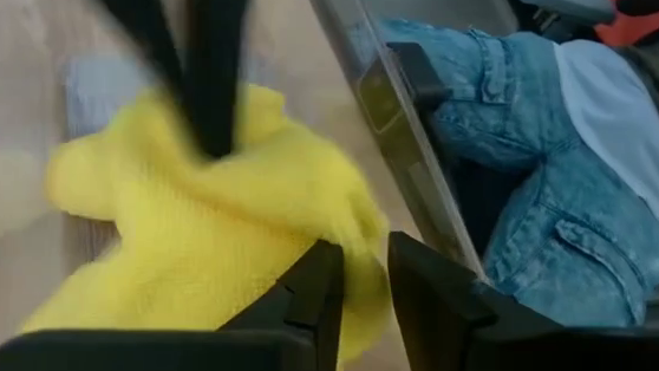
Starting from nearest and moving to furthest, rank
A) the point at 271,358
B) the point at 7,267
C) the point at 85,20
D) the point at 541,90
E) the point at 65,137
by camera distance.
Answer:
the point at 271,358
the point at 7,267
the point at 65,137
the point at 85,20
the point at 541,90

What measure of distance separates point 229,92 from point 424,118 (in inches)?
5.63

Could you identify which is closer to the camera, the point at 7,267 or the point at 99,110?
the point at 7,267

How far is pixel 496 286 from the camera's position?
17.41 inches

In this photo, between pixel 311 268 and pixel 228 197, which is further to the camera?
pixel 228 197

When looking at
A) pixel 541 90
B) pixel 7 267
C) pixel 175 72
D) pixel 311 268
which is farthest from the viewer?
pixel 541 90

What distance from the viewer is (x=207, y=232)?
10.9 centimetres

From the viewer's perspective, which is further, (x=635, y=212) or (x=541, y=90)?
(x=541, y=90)

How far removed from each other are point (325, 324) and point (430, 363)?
0.072 ft

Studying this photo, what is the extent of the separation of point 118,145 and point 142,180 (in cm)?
1.6

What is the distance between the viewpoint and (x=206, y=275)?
10.4 cm

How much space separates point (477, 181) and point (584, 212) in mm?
168

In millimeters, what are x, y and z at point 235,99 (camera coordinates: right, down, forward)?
(-28, -25, 113)

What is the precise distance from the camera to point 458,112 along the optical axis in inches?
22.02

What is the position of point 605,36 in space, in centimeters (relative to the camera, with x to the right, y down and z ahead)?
(58.5, -31.7, 80.9)

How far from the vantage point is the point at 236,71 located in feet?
0.364

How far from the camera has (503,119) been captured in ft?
1.855

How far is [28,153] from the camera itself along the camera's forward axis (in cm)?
19.1

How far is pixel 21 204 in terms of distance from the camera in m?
0.179

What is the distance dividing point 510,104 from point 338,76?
0.386m

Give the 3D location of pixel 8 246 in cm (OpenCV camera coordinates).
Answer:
(-14.5, 2.8, 17.1)

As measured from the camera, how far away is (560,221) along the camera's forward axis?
0.501 m

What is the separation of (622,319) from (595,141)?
0.249m
